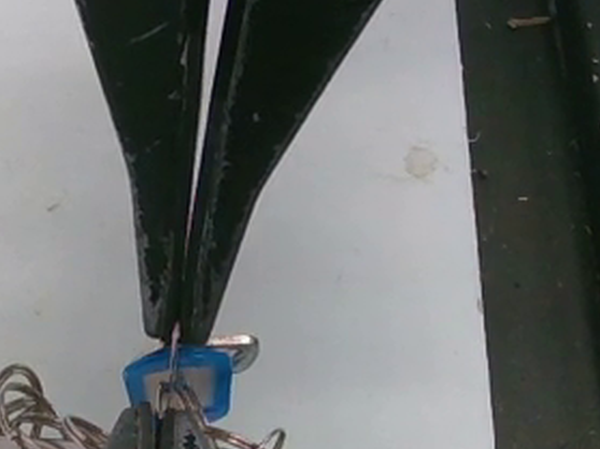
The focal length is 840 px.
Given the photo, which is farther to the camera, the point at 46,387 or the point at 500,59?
the point at 500,59

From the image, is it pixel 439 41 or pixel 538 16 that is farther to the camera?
pixel 538 16

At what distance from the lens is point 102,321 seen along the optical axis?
25.1 centimetres

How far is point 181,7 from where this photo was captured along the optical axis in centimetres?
10.5

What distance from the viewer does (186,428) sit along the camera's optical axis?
0.424 feet

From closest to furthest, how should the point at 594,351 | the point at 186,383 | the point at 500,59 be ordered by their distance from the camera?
the point at 186,383 < the point at 594,351 < the point at 500,59

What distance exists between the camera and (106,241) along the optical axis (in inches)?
10.55

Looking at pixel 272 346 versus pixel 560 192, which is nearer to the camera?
pixel 272 346

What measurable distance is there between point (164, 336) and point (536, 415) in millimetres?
137

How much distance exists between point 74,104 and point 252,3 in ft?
0.697

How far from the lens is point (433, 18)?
32.5 cm

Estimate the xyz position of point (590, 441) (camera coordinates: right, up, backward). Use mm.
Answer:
(79, -60, -241)

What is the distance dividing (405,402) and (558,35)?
166 millimetres

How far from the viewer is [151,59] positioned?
110mm

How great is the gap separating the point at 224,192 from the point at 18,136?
19.3 cm

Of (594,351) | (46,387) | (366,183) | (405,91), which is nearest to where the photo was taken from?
(46,387)

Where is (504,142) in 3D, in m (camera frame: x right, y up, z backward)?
(0.068, 0.027, -0.305)

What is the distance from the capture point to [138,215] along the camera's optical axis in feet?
0.424

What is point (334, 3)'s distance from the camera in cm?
10.3

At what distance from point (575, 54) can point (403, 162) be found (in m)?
0.080

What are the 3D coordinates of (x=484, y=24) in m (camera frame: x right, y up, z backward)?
(0.067, 0.073, -0.338)

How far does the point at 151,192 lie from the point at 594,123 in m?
0.211

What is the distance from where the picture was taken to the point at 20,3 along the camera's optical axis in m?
0.332
